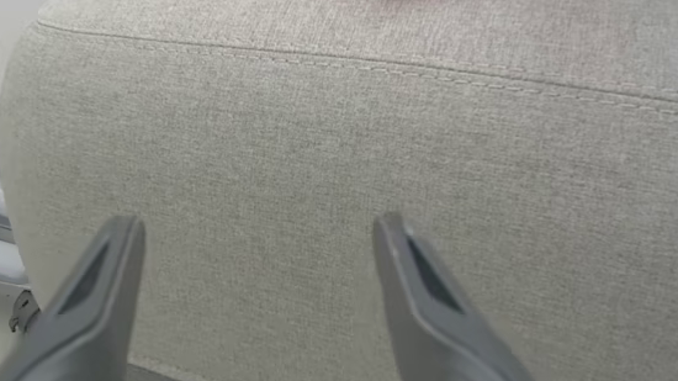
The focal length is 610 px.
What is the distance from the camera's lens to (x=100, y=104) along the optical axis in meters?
0.301

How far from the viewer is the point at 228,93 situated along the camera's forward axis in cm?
27.9

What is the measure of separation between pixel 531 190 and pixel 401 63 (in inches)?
2.94

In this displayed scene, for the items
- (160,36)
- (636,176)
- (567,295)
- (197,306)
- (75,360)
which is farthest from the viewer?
(197,306)

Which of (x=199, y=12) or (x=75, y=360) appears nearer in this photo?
(x=75, y=360)

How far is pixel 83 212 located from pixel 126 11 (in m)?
0.115

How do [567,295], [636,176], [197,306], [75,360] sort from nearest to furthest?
[75,360]
[636,176]
[567,295]
[197,306]

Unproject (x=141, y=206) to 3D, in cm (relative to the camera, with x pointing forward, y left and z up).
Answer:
(30.9, 10.3, -0.8)

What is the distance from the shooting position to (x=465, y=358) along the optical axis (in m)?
0.073

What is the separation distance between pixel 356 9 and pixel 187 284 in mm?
171

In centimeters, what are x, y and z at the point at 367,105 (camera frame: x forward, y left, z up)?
(26.1, -1.2, 3.7)

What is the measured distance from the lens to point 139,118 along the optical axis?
29.4cm

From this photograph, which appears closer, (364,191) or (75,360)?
(75,360)

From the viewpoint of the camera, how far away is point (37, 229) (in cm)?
35.9

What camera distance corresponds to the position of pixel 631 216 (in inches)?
9.40

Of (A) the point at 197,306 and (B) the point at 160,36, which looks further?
(A) the point at 197,306

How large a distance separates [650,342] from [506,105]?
0.366 feet

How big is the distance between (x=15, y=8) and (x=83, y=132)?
44.0 cm

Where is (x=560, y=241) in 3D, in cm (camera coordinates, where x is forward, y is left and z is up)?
(24.9, -8.7, -2.0)

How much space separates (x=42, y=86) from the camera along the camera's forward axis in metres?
0.319

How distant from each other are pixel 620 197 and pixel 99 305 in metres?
0.211

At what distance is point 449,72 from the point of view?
25.6 cm

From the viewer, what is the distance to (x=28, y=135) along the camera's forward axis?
1.085 feet
